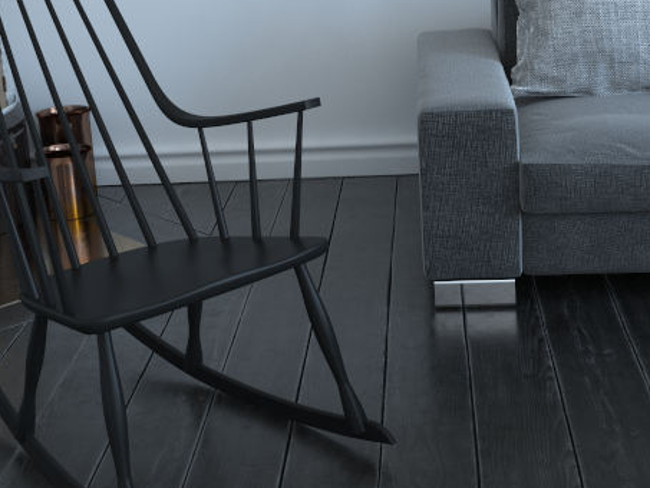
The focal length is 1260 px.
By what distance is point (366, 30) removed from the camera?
12.9 feet

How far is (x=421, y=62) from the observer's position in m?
3.34

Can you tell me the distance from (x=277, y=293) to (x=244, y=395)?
1.95 feet

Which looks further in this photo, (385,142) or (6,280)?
(385,142)

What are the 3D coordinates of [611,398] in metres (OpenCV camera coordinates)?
(0.56, 0.30, 2.52)

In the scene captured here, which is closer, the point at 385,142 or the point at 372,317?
the point at 372,317

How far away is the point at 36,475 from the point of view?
2360 millimetres

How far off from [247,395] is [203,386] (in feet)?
0.45

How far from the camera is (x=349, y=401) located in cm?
235

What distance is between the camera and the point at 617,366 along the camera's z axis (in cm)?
265

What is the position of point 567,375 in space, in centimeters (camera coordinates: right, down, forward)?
(49, 26, 263)

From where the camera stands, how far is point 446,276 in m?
2.94

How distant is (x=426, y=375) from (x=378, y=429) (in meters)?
0.36

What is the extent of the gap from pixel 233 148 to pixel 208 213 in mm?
343

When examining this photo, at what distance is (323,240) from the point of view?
2289 millimetres

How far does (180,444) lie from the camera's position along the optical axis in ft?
8.01

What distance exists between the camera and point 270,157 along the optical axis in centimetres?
407

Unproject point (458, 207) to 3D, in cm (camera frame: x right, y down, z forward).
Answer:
(30, -8, 288)

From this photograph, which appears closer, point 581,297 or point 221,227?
point 221,227

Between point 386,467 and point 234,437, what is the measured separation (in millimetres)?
315

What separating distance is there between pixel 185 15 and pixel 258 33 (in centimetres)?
24

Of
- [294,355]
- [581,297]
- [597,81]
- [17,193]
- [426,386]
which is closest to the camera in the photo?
[17,193]

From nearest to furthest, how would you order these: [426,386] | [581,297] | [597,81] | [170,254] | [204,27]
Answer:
[170,254] < [426,386] < [581,297] < [597,81] < [204,27]
